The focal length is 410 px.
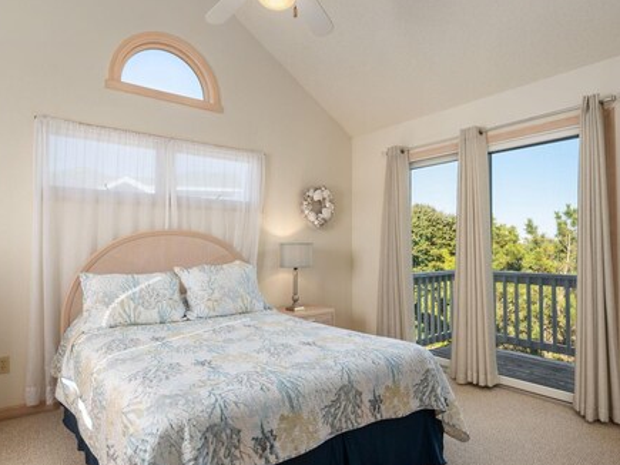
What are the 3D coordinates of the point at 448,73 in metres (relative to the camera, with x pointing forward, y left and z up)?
(3.58, -1.18, 1.36)

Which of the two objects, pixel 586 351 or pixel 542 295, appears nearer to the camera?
pixel 586 351

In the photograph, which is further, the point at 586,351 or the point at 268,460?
the point at 586,351

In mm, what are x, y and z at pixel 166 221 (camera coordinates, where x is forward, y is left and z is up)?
(3431, 1213, 85)

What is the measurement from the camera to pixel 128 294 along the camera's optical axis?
8.95 ft

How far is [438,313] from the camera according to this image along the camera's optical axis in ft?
15.3

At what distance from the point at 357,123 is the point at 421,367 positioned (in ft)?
10.5

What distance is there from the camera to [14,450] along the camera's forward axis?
7.67ft

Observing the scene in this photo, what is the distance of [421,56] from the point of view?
354 cm

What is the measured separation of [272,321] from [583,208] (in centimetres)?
233

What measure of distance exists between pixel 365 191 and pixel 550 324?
233cm

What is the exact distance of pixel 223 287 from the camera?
3.09 meters

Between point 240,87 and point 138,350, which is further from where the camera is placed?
point 240,87

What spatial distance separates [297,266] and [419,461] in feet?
6.87

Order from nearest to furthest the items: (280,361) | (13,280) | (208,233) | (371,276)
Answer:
(280,361), (13,280), (208,233), (371,276)

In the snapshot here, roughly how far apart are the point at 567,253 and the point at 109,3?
451cm

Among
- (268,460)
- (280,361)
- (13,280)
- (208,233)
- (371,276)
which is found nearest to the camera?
(268,460)

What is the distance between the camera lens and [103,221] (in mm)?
3156

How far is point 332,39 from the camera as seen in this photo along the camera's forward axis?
3757 millimetres

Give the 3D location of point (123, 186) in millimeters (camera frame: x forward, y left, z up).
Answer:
(3246, 1486, 364)

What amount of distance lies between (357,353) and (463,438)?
82cm

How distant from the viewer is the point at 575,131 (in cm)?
313

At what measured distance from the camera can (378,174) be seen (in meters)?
4.60
